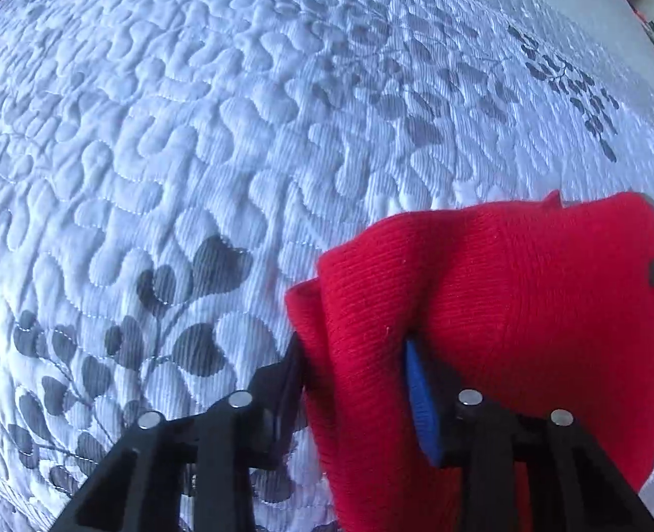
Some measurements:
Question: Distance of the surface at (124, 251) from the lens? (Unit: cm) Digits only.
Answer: 11.7

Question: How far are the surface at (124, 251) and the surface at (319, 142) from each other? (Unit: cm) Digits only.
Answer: 10.6

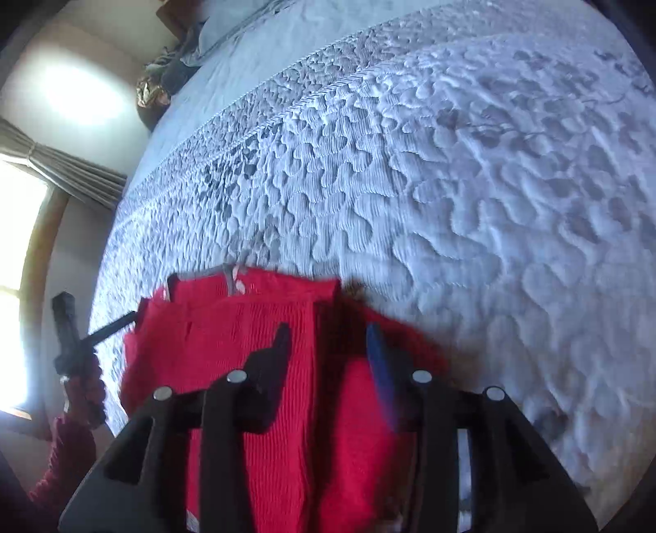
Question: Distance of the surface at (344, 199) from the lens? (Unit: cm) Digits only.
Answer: 18.2

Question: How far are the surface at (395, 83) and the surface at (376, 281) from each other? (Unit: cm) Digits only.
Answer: 19.1

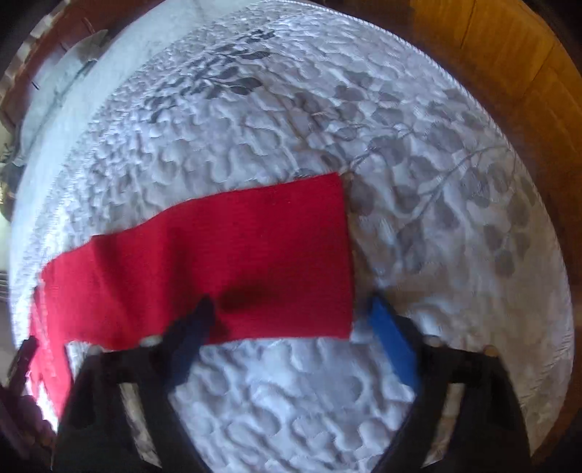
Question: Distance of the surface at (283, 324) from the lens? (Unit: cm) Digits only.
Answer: 9.8

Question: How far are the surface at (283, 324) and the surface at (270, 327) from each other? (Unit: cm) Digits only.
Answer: 0.7

